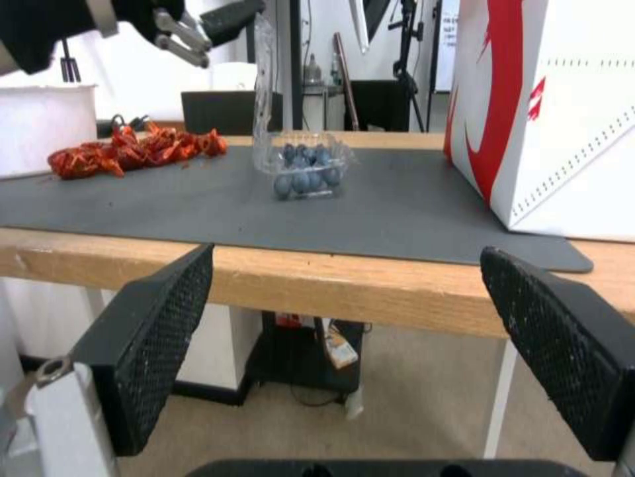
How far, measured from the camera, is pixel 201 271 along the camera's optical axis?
10.8 centimetres

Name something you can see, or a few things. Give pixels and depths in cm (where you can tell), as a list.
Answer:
- takeout bag [563, 113]: 22.7 cm
- takeout container [305, 170]

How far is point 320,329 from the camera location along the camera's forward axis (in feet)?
4.461

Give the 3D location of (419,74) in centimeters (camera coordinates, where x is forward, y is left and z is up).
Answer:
(233.7, -73.8, 92.3)

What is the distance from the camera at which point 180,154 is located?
0.512 metres

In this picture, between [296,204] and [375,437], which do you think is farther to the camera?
[375,437]

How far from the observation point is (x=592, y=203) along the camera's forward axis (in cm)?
23.9

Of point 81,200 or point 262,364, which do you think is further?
point 262,364

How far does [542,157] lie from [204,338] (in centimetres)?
114.3

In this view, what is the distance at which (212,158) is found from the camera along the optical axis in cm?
53.2

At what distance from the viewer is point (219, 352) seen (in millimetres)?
1168

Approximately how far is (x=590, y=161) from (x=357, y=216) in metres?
0.177

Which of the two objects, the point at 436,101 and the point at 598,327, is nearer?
the point at 598,327

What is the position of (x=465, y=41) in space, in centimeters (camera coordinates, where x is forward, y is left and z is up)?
(35.3, -16.3, 16.8)

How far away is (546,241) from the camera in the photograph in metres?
0.243

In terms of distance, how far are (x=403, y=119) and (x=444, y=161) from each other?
180.2 centimetres

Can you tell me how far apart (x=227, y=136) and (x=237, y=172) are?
375 mm

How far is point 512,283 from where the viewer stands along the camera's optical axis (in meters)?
0.101
